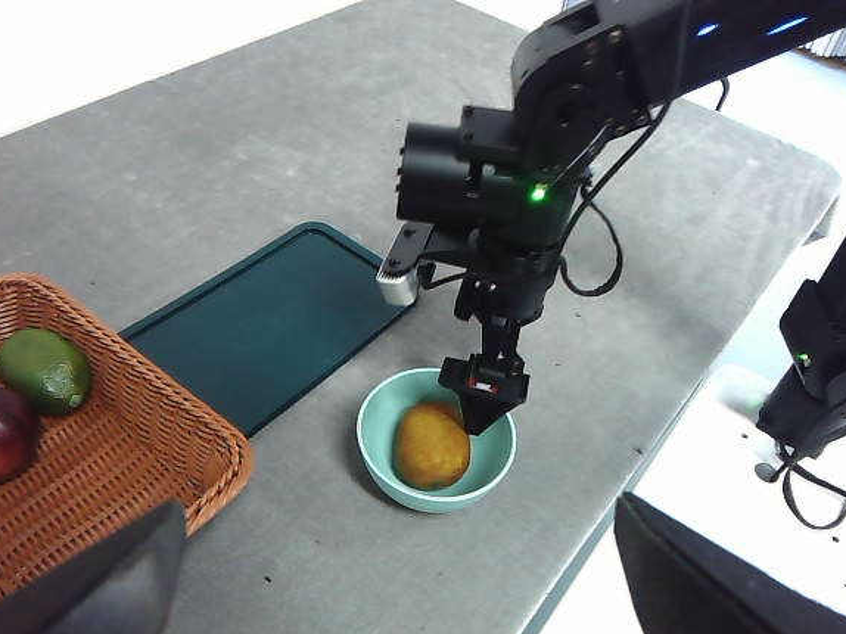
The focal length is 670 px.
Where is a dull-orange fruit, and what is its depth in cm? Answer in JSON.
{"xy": [432, 447], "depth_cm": 50.5}
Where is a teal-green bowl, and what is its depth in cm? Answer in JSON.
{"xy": [379, 459], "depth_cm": 52.7}
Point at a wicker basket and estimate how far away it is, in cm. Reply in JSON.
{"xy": [84, 478], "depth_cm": 50.1}
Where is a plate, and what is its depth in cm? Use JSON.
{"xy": [267, 316], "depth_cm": 63.3}
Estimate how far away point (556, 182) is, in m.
0.38
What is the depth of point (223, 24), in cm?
94.7
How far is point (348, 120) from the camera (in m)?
0.88
